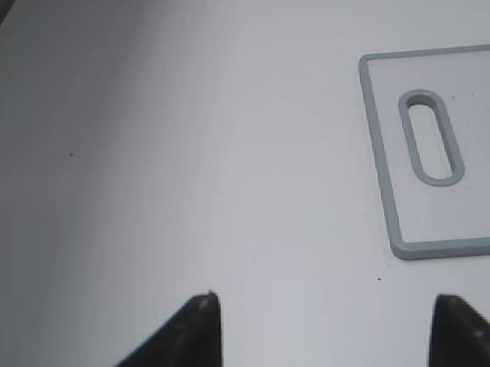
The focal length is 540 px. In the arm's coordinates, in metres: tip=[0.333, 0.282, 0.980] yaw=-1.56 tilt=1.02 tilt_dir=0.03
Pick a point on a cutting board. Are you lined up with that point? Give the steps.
Cutting board: at (401, 174)
Going straight down, the gripper lands: below the picture
Offset right in the picture ≈ 0.060 m
Offset up in the picture ≈ 0.231 m
Picture right, in the arm's axes = (cos(yaw), sin(yaw)) = (cos(-1.56), sin(-1.56)) = (0.011, -1.000)
Picture up, in the arm's axes = (-sin(yaw), cos(yaw)) = (1.000, 0.011)
Move = offset right × picture right + offset up × picture up = 0.060 × (0.011, -1.000) + 0.231 × (1.000, 0.011) = (0.232, -0.057) m
Target = tip + move = (0.333, 0.282) + (0.232, -0.057) = (0.565, 0.225) m
Distance to move = √(0.232² + (-0.057)²) = 0.239 m
Lined up (within 0.02 m)? 0.239 ≥ 0.02, so no
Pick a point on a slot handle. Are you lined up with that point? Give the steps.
Slot handle: at (431, 137)
Going straight down, the gripper lands: below the picture
Offset right in the picture ≈ 0.089 m
Offset up in the picture ≈ 0.273 m
Picture right, in the arm's axes = (cos(yaw), sin(yaw)) = (cos(-1.56), sin(-1.56)) = (0.011, -1.000)
Picture up, in the arm's axes = (-sin(yaw), cos(yaw)) = (1.000, 0.011)
Move = offset right × picture right + offset up × picture up = 0.089 × (0.011, -1.000) + 0.273 × (1.000, 0.011) = (0.274, -0.086) m
Target = tip + move = (0.333, 0.282) + (0.274, -0.086) = (0.607, 0.196) m
Distance to move = √(0.274² + (-0.086)²) = 0.287 m
Lined up (within 0.02 m)? 0.287 ≥ 0.02, so no
